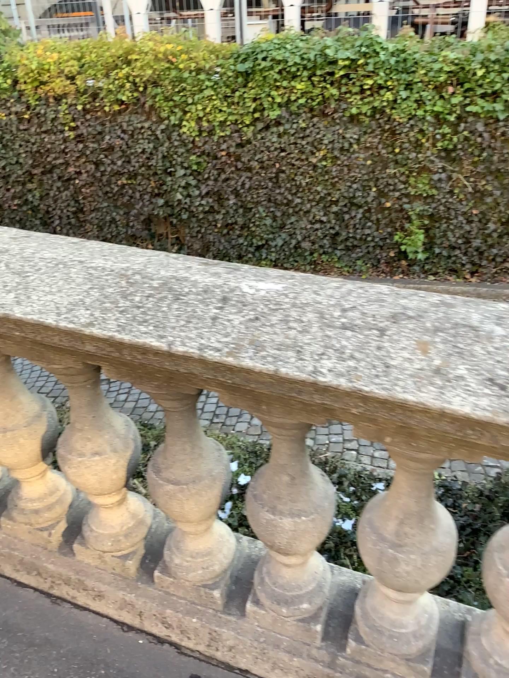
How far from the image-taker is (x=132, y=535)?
1.52 metres

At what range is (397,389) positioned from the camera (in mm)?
792

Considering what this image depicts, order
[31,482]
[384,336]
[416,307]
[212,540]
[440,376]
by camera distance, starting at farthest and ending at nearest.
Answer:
[31,482], [212,540], [416,307], [384,336], [440,376]

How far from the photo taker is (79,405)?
1.34 meters

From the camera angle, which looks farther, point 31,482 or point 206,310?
point 31,482

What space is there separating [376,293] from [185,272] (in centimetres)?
37

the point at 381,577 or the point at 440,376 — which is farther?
the point at 381,577

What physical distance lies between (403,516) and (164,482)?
0.53 m

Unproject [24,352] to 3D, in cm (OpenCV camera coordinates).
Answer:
(-49, 4, 121)

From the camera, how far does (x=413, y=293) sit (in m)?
1.00

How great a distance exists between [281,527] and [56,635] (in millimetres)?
830

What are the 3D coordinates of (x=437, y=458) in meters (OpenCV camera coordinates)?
(0.31, 0.22, 0.96)

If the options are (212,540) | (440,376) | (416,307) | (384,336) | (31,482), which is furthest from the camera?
(31,482)

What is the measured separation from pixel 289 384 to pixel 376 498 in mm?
432

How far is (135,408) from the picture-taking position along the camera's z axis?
174 inches

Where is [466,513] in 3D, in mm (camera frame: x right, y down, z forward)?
(1078, 922, 2842)

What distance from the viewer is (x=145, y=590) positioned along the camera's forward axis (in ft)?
4.96

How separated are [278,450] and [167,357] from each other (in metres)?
0.36

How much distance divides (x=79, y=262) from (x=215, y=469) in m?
0.58

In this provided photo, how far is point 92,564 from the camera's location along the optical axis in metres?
1.55

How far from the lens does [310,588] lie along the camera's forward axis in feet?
4.50

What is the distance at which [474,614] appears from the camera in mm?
1256

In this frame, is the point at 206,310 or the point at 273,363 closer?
the point at 273,363
